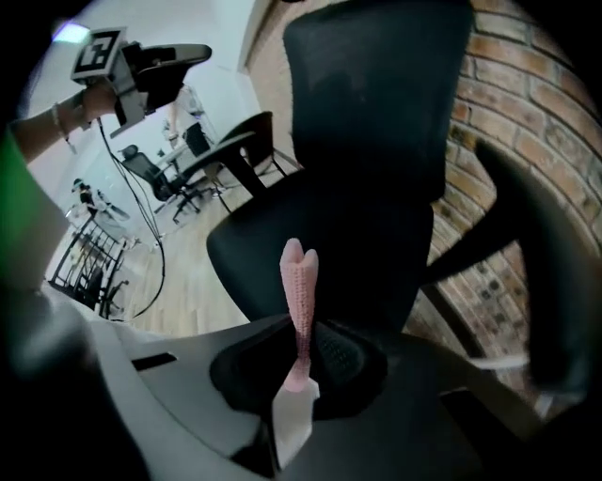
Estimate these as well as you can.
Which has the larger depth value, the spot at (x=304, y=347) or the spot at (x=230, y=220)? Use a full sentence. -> Of the spot at (x=304, y=347) and the spot at (x=230, y=220), the one farther from the camera is the spot at (x=230, y=220).
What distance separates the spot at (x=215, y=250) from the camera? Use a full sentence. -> The camera's distance to the spot at (x=215, y=250) comes out to 342 millimetres.
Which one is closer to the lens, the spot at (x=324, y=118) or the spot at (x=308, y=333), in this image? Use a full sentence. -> From the camera's viewpoint, the closer of the spot at (x=324, y=118) and the spot at (x=308, y=333) is the spot at (x=308, y=333).
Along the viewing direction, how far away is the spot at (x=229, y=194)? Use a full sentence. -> The spot at (x=229, y=194) sits 1551 millimetres from the camera.
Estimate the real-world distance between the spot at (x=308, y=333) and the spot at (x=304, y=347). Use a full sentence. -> A straight line from the spot at (x=308, y=333) to the spot at (x=304, y=347) would be 16 millimetres long.
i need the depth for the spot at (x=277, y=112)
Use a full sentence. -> Measured from the camera, the spot at (x=277, y=112) is 1246 millimetres away.
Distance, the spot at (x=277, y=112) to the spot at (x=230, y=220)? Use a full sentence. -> The 3D distance between the spot at (x=277, y=112) and the spot at (x=230, y=220) comes to 1637 millimetres.
